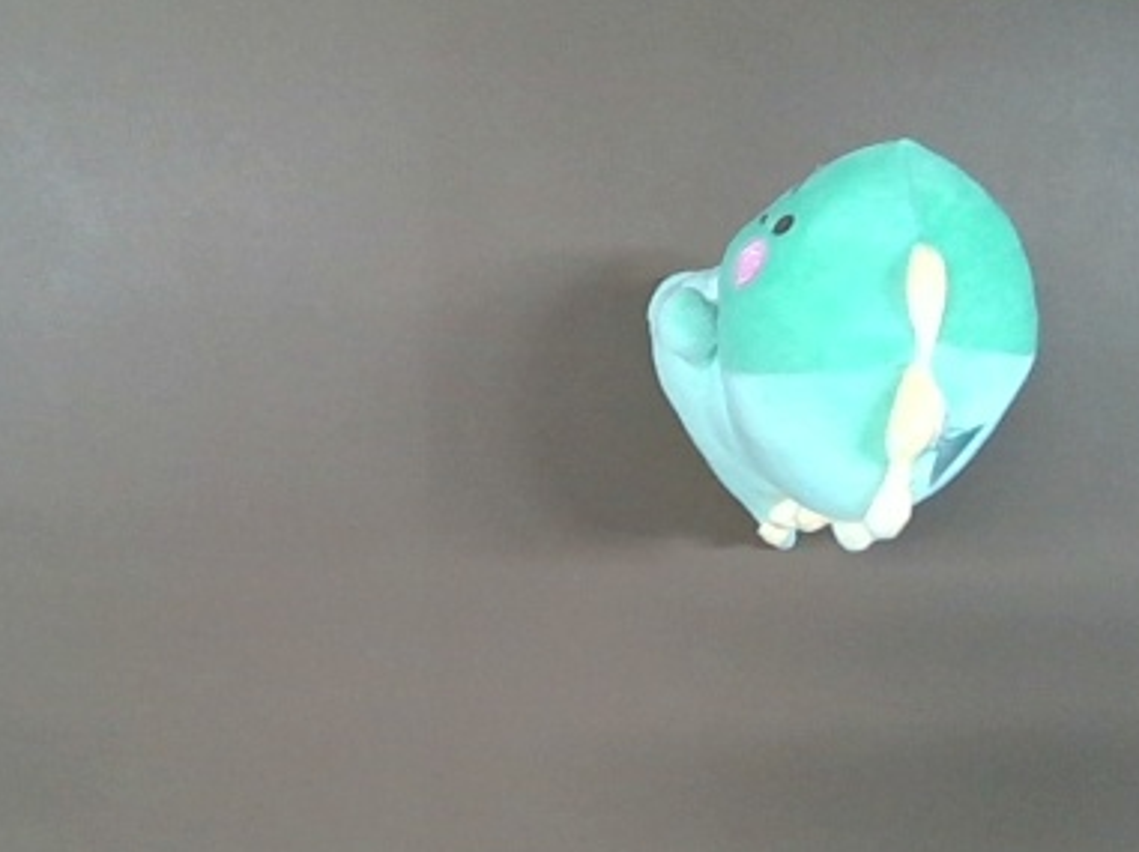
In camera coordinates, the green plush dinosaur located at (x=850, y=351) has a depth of 0.37 meters.
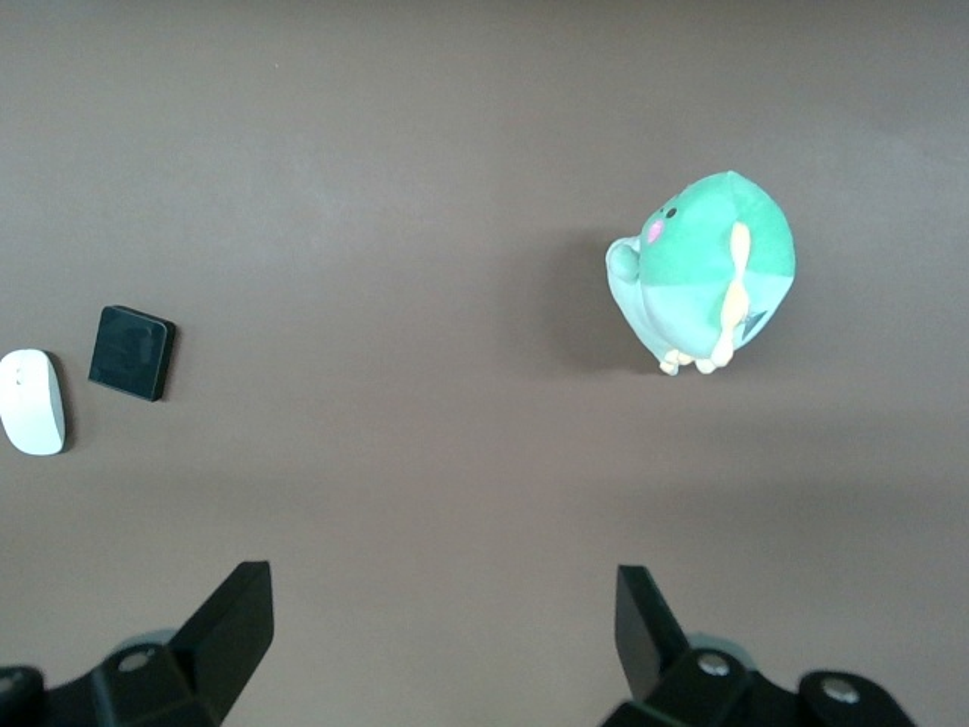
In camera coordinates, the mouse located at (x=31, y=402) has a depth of 0.60 meters.
